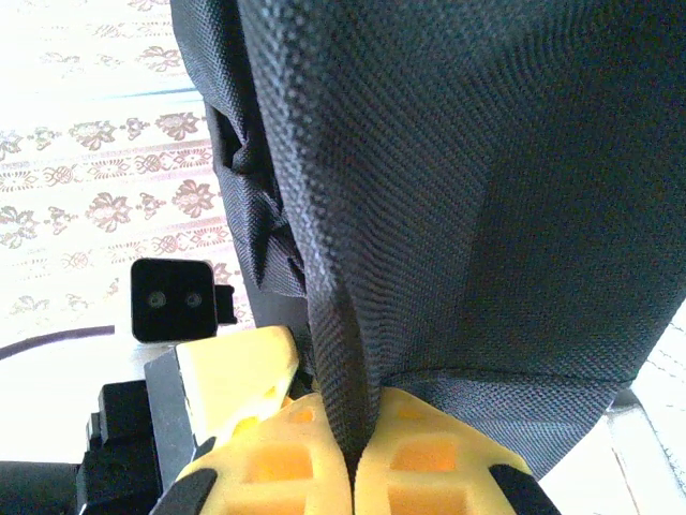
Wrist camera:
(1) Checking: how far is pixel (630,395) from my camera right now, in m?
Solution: Its depth is about 0.161 meters.
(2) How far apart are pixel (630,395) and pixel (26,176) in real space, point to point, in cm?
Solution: roughly 80.8 centimeters
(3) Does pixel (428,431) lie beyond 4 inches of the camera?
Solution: no
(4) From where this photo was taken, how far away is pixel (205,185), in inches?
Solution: I'd say 28.7 inches.
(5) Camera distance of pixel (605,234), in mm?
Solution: Pixel (605,234) sits about 106 millimeters away.
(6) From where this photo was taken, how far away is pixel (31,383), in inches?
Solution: Pixel (31,383) sits about 24.6 inches away.
